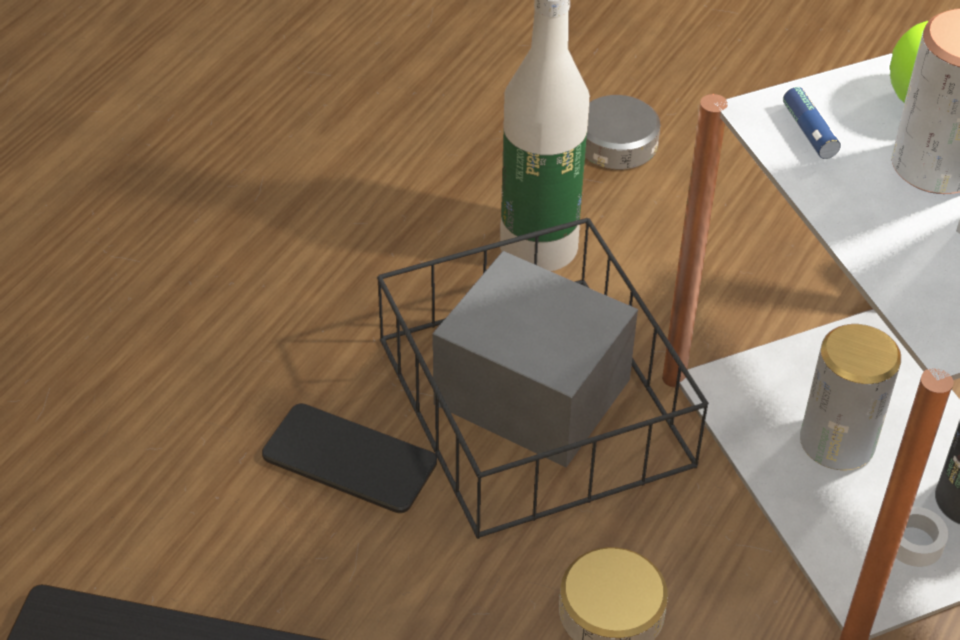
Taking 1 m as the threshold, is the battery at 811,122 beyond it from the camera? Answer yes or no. Yes
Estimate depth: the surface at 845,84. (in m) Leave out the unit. 1.31
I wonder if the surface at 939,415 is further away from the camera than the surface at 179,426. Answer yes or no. No
